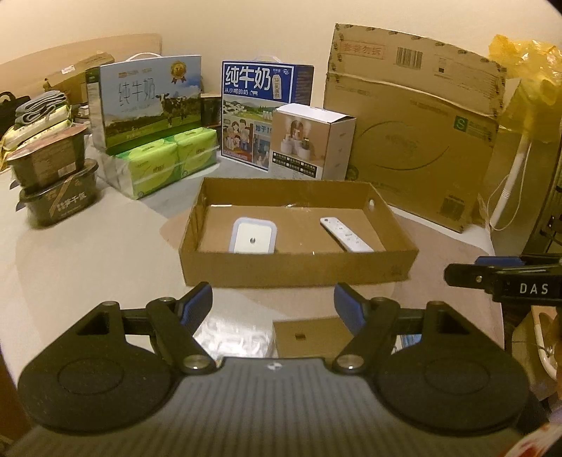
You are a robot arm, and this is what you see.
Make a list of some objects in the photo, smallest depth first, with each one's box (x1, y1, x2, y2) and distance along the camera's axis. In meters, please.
1. clear plastic package: [194, 316, 274, 360]; 0.251 m
2. brown cardboard piece: [273, 317, 353, 364]; 0.252 m
3. open cardboard box: [179, 178, 418, 287]; 0.311 m
4. white square device: [229, 217, 277, 254]; 0.366 m
5. black plastic food container: [19, 159, 98, 225]; 0.414 m
6. white remote control: [320, 217, 374, 252]; 0.417 m
7. large cardboard box: [324, 25, 505, 232]; 0.422 m
8. blue milk carton box: [86, 55, 201, 155]; 0.454 m
9. large cardboard box: [269, 103, 355, 180]; 0.469 m
10. green tissue pack: [97, 127, 219, 199]; 0.472 m
11. blue milk carton box: [221, 61, 314, 171]; 0.570 m

